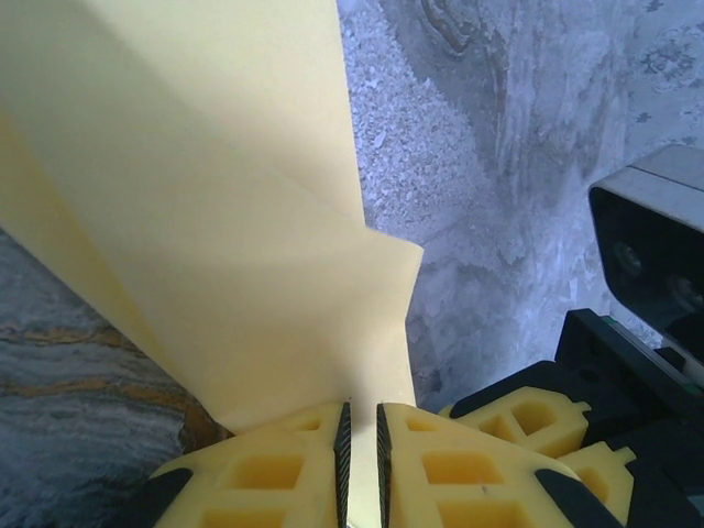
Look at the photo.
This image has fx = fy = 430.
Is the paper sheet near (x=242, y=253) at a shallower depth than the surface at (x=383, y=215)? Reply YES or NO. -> YES
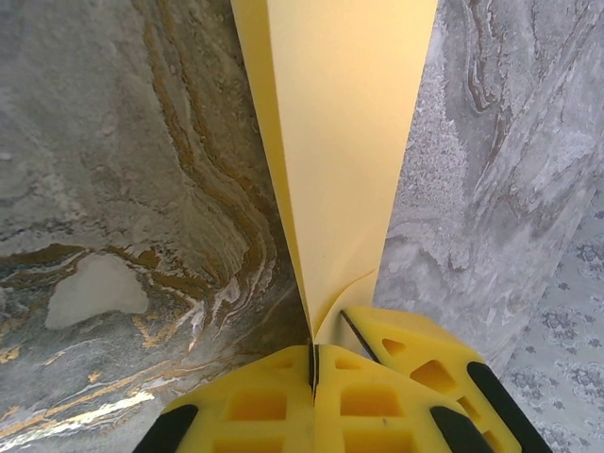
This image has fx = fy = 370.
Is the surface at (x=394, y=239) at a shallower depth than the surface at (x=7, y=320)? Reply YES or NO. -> NO
